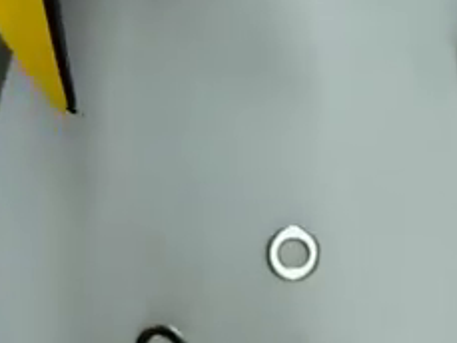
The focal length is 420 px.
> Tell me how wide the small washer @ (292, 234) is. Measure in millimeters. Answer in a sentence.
I'd say 18 millimetres.
